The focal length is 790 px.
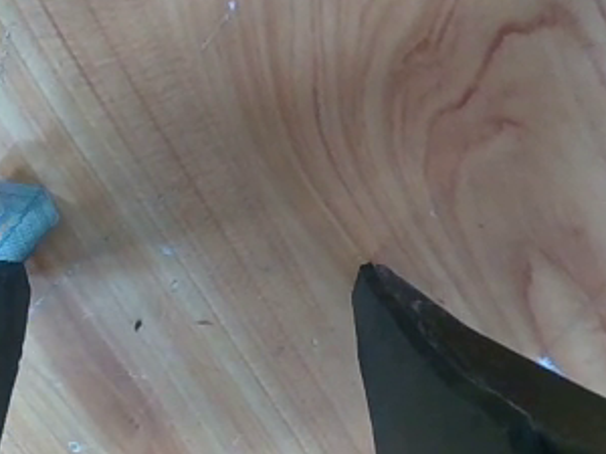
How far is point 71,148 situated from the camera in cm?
14.1

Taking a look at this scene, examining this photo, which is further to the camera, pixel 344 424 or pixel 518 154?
pixel 344 424

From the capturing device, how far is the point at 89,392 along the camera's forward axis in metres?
0.168

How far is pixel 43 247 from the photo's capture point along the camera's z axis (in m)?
0.151

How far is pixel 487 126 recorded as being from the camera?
13.9 cm

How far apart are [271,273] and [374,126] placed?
36 mm

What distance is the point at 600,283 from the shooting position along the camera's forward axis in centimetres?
15.5

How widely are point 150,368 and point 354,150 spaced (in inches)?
2.52

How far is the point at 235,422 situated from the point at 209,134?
0.067 metres

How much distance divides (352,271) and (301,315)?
0.014 meters

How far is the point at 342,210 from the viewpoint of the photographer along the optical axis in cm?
14.7

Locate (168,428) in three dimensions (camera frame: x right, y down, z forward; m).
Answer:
(-0.030, 0.044, 0.172)

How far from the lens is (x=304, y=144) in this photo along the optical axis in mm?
141

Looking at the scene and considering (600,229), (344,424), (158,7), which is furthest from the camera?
(344,424)

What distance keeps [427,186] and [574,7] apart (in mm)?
39

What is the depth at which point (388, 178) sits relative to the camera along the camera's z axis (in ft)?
0.472

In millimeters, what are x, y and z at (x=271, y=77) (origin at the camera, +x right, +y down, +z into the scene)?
(-6, -26, 135)

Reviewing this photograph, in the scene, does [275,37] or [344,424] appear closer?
[275,37]

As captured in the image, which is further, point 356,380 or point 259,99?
point 356,380

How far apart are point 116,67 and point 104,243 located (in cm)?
3.6

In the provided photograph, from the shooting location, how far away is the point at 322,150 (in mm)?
141

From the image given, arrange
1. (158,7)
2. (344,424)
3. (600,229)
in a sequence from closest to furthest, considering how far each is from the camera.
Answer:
(158,7) → (600,229) → (344,424)

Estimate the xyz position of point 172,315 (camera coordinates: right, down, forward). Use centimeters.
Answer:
(-2.6, 1.8, 15.8)
